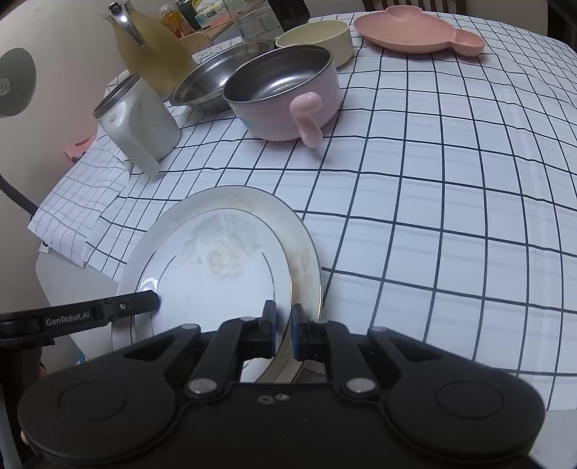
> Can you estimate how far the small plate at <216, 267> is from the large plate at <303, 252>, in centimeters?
7 centimeters.
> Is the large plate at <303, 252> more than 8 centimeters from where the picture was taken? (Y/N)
Y.
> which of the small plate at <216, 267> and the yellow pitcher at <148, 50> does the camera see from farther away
The yellow pitcher.
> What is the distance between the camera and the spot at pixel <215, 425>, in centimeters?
4 centimeters.
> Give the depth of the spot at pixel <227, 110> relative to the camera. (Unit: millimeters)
367 millimeters.
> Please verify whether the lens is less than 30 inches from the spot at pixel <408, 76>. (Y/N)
Y.
